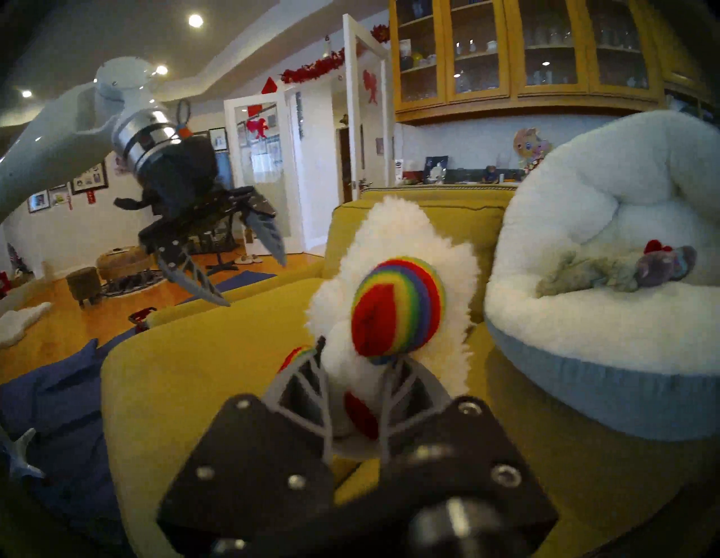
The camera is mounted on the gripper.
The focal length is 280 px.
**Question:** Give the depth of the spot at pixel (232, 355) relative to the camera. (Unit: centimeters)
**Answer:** 48.1 centimeters.

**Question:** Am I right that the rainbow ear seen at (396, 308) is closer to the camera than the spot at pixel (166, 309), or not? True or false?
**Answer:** True.

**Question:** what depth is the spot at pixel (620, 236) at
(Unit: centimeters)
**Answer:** 39.0 centimeters.

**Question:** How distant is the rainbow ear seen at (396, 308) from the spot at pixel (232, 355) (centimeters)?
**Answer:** 47.0 centimeters.

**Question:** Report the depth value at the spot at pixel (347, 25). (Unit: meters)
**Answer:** 1.526 meters.

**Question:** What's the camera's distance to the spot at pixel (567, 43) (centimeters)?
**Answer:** 111.5 centimeters.

